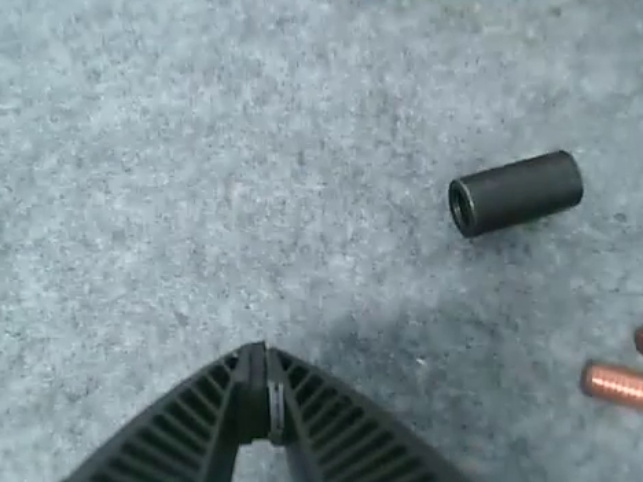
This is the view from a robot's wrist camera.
Roughly how far is the loose black sleeve near (517, 194) from the spot at pixel (599, 32) in the actual scene (metres)? Tell me briefly.
=> 0.085 m or so.
Judging by depth only, is the loose black sleeve near (517, 194) nearer to the viewer than the spot at pixel (140, 87)? Write 1 for yes and 0 for no.
=> 1
Compute the depth of the spot at pixel (499, 352) in camera coordinates. I need it in metres. Tell me briefly.
=> Approximately 0.173 m.
